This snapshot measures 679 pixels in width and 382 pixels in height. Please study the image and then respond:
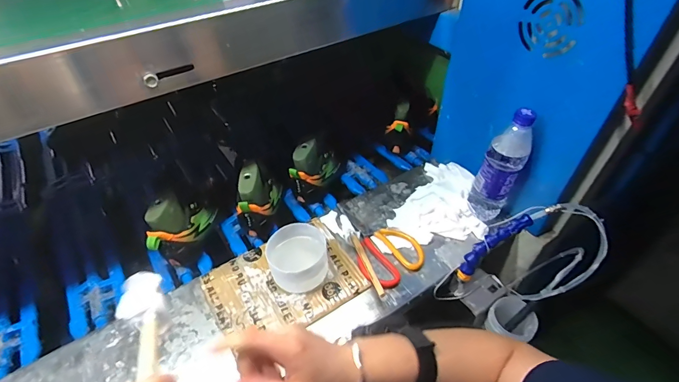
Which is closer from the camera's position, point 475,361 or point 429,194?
point 475,361

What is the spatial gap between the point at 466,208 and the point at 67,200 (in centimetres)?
86.1

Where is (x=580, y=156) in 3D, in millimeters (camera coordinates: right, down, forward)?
(395, -57, 589)

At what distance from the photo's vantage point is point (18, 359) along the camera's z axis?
562 mm

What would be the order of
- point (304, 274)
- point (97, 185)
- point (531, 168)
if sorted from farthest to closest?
point (97, 185) > point (531, 168) > point (304, 274)

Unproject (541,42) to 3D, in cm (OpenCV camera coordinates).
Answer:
(31.0, -22.7, 55.2)

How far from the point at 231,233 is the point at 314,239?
218mm

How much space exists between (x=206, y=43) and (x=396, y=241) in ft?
2.221

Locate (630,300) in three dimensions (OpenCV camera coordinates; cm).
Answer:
(109.8, 41.3, 135.8)

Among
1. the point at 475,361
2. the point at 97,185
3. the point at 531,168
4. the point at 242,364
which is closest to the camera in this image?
the point at 242,364

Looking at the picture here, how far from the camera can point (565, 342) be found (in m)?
1.699

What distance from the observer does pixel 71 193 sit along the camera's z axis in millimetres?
821

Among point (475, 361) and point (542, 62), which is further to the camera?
point (542, 62)

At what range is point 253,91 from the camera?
108.5 cm

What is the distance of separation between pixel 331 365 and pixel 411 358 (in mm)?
83

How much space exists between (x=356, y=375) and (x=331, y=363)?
0.025m

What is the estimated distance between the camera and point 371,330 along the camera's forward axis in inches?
16.29

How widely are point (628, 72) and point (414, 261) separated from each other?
40.7cm

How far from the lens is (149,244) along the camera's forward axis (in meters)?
0.598

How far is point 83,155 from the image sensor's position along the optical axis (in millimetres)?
924

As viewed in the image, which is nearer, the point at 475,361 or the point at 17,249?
the point at 475,361

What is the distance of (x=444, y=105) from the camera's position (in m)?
0.759

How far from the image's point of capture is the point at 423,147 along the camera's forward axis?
94.6 centimetres
